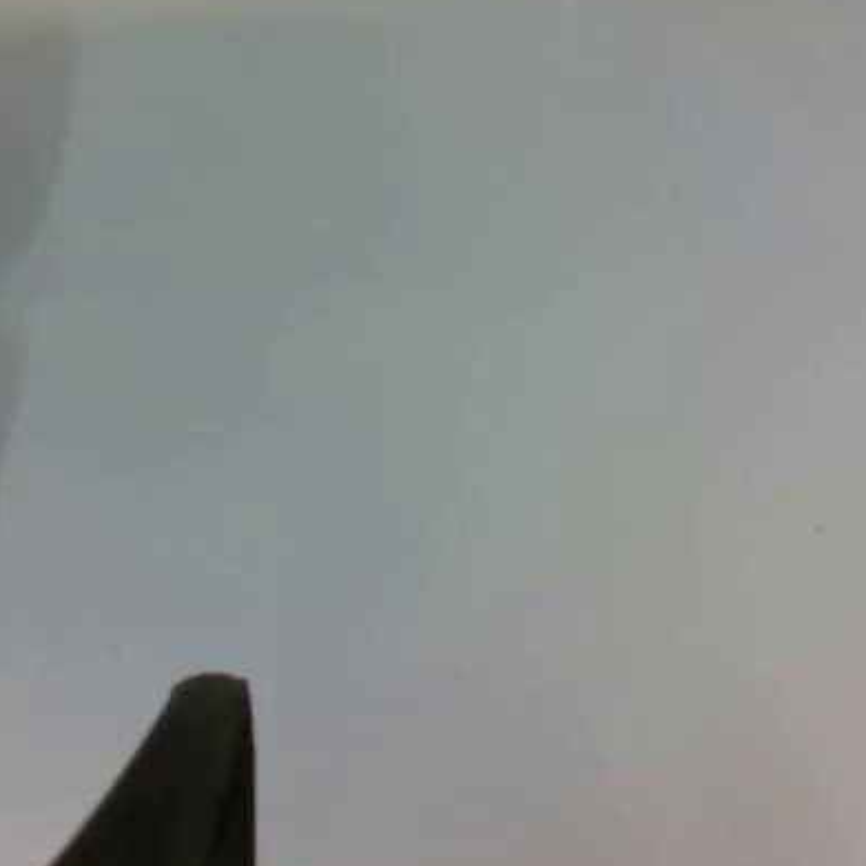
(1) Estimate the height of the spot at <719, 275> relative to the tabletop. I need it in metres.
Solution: 0.000
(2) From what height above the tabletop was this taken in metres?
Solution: 0.387
